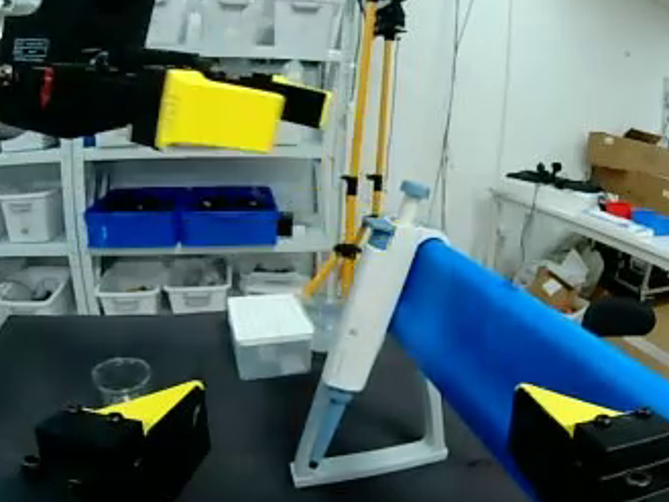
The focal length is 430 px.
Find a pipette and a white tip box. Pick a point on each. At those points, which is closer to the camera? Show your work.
Pipette: pixel (360, 311), depth: about 26.5 cm
White tip box: pixel (269, 334), depth: about 53.6 cm
Depths: 26.5 < 53.6
Closer to the camera: pipette
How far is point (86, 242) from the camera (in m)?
1.585
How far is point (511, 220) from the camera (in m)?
2.807
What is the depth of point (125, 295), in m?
1.685
